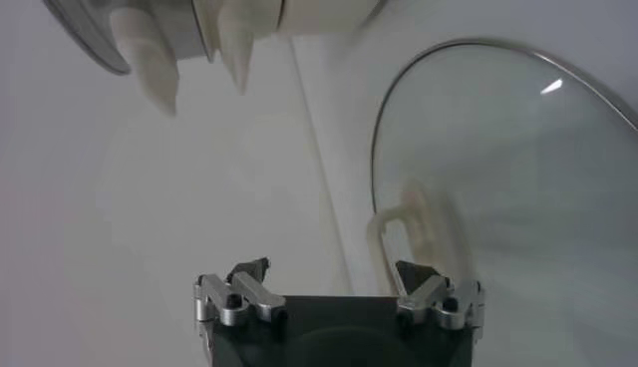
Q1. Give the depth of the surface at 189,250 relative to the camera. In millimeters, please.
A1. Approx. 535 millimeters

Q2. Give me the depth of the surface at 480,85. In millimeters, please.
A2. Approx. 206 millimeters

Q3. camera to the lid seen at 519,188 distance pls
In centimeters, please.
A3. Approx. 20.1 centimeters

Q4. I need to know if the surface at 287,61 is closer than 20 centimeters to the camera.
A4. No

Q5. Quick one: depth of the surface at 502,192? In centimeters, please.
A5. Approx. 21.4 centimeters

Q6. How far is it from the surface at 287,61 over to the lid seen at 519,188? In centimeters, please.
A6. Approx. 45.7 centimeters

